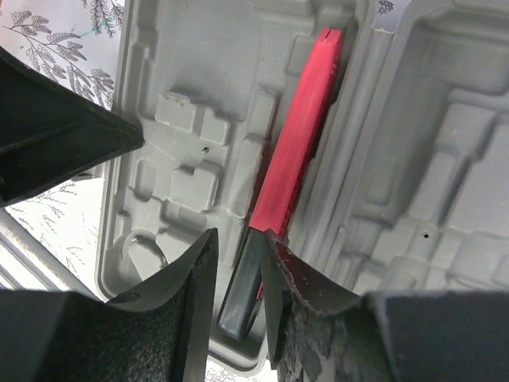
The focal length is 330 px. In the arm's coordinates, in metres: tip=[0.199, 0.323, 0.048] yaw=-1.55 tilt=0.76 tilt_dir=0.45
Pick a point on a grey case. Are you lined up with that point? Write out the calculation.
Grey case: pixel (402, 208)
Going straight down, the gripper lands at: (250, 227)
Offset right in the picture ≈ 0.068 m
Offset up in the picture ≈ 0.012 m
Picture right, in the arm's axes = (cos(yaw), sin(yaw)) = (cos(-1.55), sin(-1.55)) = (0.021, -1.000)
Picture up, in the arm's axes = (-sin(yaw), cos(yaw)) = (1.000, 0.021)
Move = offset right · picture right + offset up · picture up = 0.068 · (0.021, -1.000) + 0.012 · (1.000, 0.021) = (0.013, -0.068) m
Goal = tip + move = (0.199, 0.323) + (0.013, -0.068) = (0.212, 0.255) m
Length of the move = √(0.013² + (-0.068)²) = 0.069 m
Lined up (within 0.02 m)? 0.069 ≥ 0.02, so no
